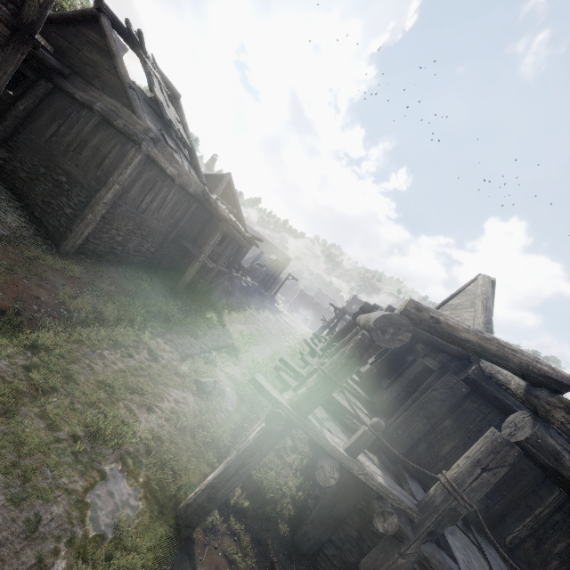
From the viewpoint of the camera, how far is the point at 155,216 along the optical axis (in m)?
13.4

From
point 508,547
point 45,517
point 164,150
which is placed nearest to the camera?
point 45,517

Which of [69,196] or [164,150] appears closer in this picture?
[69,196]

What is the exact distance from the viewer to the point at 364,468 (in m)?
4.30

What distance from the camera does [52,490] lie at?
3.73 m

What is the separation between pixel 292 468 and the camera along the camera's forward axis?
27.6 ft

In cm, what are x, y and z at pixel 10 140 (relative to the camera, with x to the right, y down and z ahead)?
(-1045, -550, 1084)

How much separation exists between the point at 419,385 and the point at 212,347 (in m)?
7.83

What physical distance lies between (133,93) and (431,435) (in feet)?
47.4

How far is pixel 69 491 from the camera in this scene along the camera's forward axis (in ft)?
12.9

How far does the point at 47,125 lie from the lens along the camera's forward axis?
10844 millimetres

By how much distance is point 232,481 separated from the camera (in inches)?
183

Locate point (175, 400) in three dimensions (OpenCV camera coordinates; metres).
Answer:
(-2.81, 2.95, 7.28)

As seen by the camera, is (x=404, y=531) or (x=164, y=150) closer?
(x=404, y=531)

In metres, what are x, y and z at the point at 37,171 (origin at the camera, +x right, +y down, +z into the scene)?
(-9.19, -4.22, 10.59)

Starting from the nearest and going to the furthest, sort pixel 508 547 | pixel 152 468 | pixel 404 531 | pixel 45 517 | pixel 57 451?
pixel 45 517
pixel 404 531
pixel 57 451
pixel 152 468
pixel 508 547

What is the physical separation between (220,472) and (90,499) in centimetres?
182

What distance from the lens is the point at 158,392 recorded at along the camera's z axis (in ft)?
23.4

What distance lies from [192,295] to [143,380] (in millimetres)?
9955

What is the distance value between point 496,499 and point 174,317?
10.8 m

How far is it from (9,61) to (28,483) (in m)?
10.4

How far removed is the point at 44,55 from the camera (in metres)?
10.4

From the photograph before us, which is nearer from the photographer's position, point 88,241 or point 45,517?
point 45,517
